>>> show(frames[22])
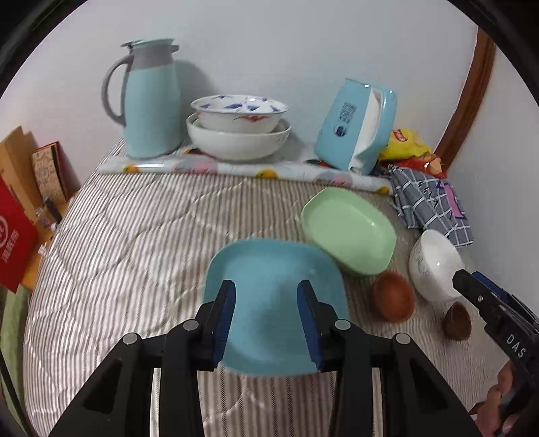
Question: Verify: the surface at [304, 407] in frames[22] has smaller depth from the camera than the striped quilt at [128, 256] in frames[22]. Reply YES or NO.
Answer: YES

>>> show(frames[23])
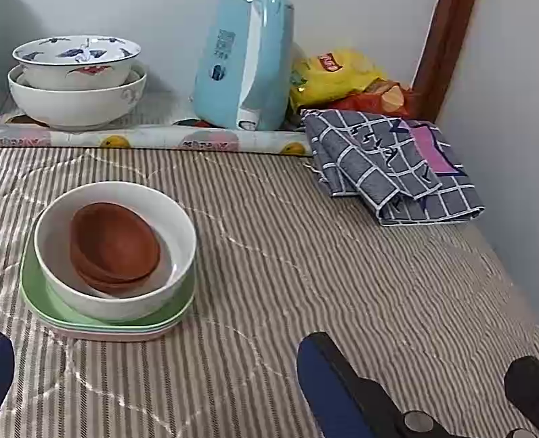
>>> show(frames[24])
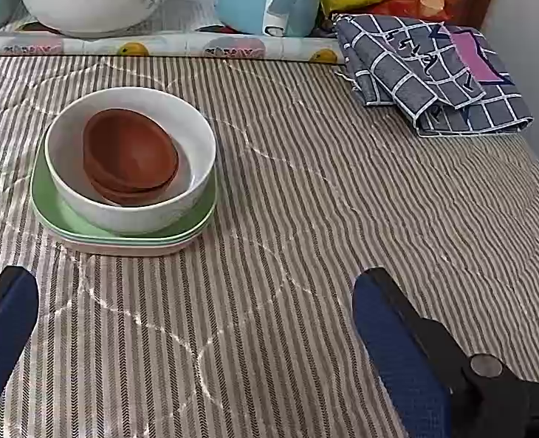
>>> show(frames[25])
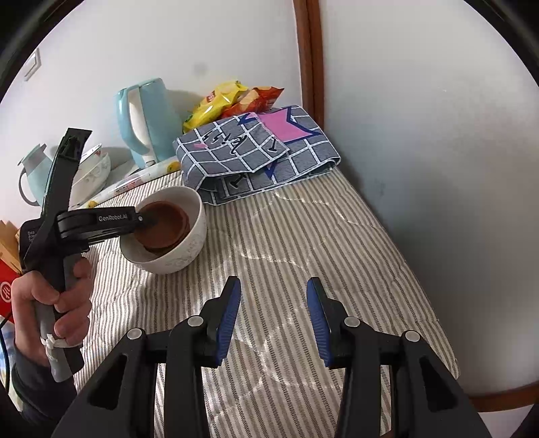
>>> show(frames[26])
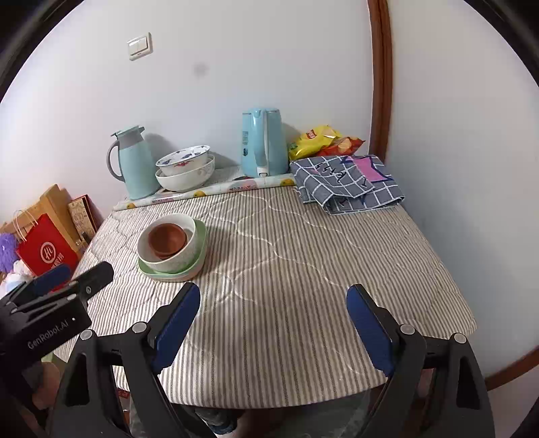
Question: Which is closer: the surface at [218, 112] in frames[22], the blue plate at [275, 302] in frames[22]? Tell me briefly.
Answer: I'd say the blue plate at [275, 302] in frames[22].

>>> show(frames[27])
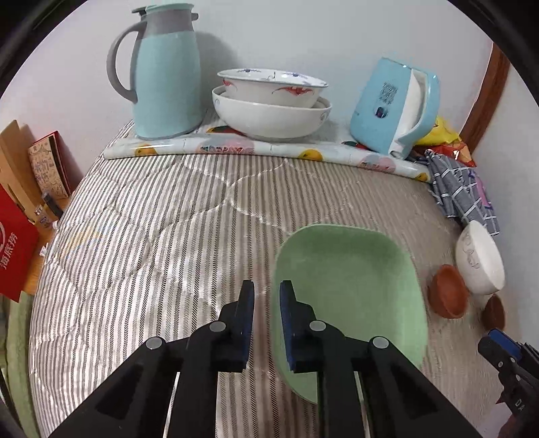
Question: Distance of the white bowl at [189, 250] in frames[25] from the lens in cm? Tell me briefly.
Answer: About 21.2 centimeters.

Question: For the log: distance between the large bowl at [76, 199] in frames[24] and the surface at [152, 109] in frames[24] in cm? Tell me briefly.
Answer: Close to 10.9 centimeters.

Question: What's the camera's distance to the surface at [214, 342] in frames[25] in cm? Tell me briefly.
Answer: Its depth is about 6.8 centimeters.

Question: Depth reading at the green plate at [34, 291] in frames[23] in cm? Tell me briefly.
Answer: Around 27.8 centimeters.

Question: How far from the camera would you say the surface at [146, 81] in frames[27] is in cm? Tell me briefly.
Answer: 20.2 centimeters.

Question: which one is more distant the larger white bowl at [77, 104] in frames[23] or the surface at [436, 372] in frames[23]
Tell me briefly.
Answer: My answer is the larger white bowl at [77, 104] in frames[23].

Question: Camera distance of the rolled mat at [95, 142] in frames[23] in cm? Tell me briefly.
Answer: 48.6 centimeters.

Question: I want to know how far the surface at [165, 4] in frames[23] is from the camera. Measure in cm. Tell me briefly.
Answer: Its depth is about 58.6 centimeters.

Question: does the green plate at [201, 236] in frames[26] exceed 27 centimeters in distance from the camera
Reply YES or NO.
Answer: YES

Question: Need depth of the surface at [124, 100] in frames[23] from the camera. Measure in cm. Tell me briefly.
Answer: Around 49.0 centimeters.

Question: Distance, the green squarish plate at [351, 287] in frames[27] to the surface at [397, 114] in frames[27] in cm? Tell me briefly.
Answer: It comes to 31.7 centimeters.

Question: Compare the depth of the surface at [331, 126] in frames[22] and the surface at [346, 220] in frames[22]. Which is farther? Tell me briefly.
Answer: The surface at [331, 126] in frames[22] sits farther back.

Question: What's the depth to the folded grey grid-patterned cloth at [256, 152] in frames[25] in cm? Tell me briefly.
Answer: Depth: 33.8 centimeters.

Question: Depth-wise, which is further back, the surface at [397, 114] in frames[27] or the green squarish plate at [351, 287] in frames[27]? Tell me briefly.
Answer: The surface at [397, 114] in frames[27] lies farther out.

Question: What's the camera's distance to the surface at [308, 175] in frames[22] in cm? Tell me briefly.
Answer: Estimated at 34.8 centimeters.

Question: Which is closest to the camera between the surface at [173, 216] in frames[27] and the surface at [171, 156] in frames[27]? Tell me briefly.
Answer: The surface at [173, 216] in frames[27] is the nearer one.

